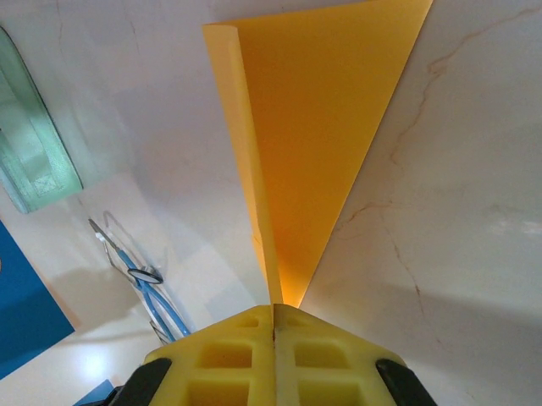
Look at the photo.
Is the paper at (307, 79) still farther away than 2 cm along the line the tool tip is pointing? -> yes
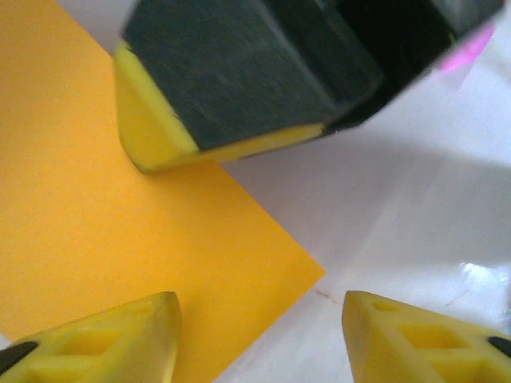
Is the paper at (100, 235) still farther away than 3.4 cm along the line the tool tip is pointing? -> no
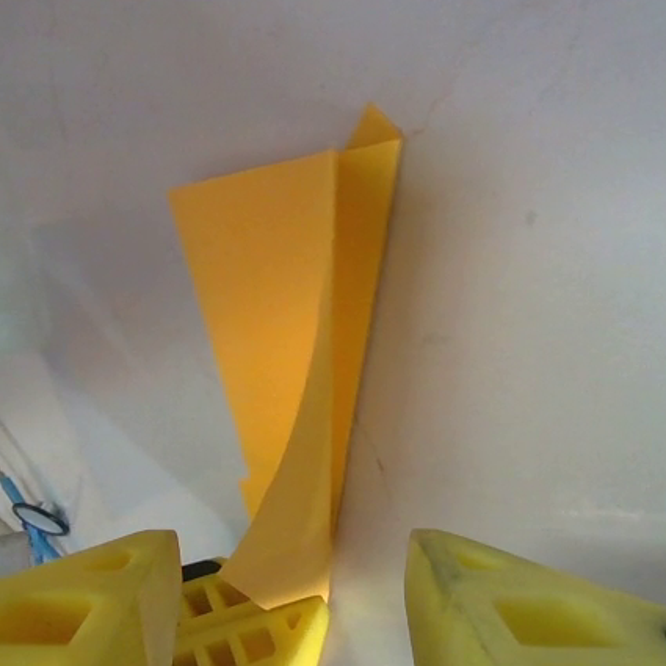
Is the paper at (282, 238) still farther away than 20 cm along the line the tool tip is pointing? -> no
